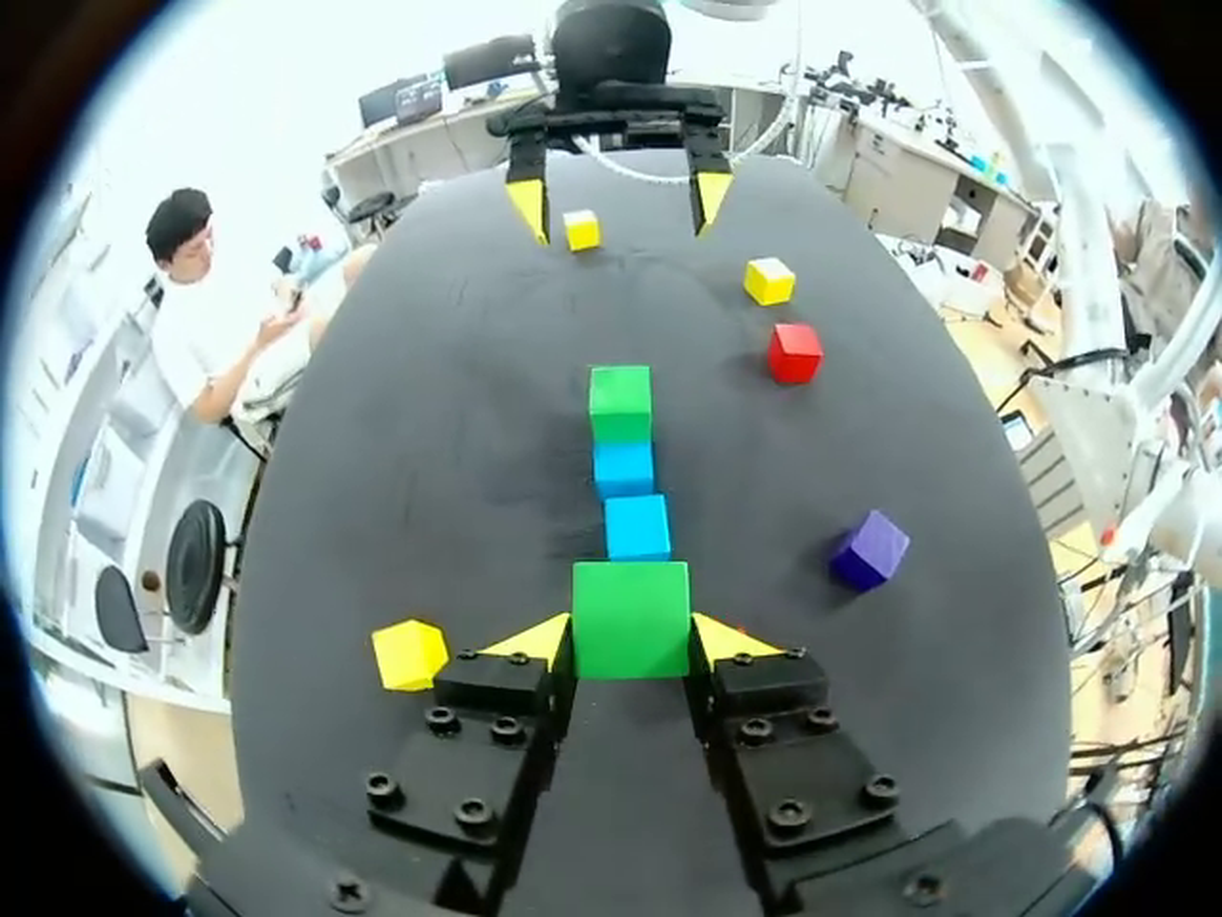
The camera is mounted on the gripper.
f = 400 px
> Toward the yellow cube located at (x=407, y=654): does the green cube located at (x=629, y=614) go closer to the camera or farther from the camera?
farther
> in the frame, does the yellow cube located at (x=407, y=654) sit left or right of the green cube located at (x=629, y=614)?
left
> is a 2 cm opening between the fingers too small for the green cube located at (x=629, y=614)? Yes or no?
yes
